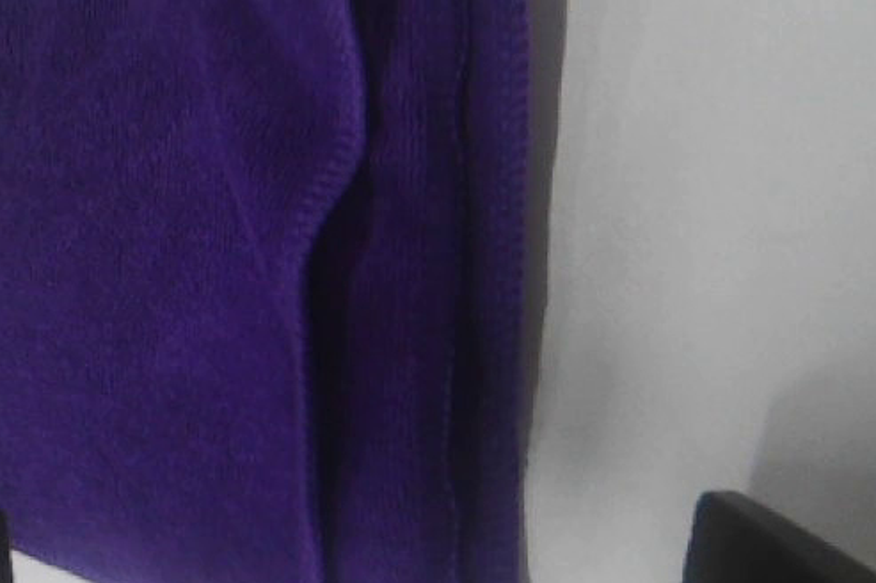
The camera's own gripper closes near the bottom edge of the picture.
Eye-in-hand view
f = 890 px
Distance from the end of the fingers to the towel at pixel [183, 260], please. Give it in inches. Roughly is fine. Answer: approx. 3 inches
